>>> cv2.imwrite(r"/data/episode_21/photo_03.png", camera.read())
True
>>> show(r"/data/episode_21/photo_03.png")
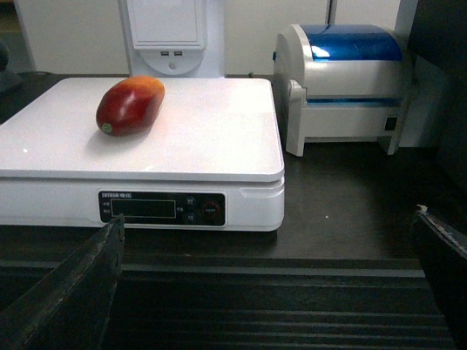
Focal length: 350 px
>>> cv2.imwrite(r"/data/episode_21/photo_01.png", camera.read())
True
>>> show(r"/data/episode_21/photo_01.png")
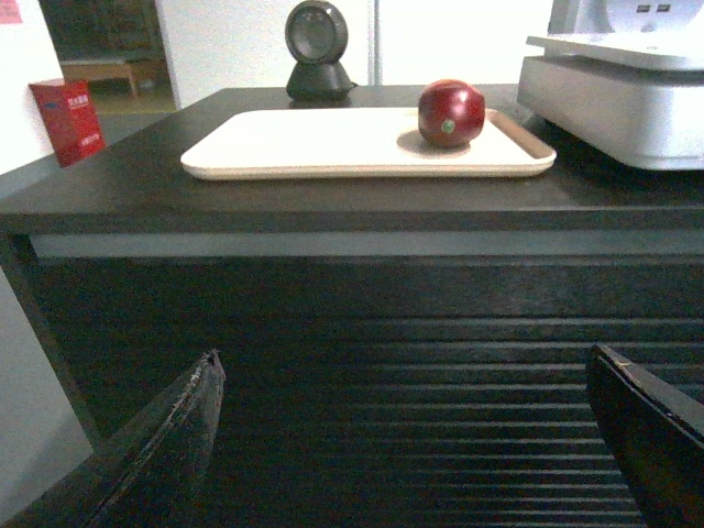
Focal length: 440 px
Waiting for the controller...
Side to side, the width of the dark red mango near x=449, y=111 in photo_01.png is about 58 millimeters.
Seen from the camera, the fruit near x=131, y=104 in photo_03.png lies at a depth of 387 millimeters.
